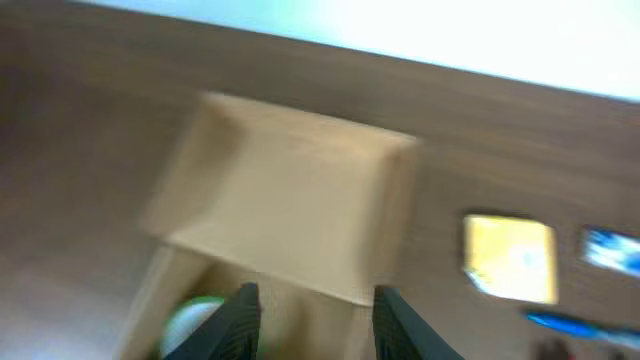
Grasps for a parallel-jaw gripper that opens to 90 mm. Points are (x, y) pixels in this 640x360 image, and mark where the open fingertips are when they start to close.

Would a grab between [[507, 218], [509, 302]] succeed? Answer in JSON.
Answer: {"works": true}

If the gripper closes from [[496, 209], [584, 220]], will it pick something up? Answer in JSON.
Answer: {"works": false, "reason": "misses"}

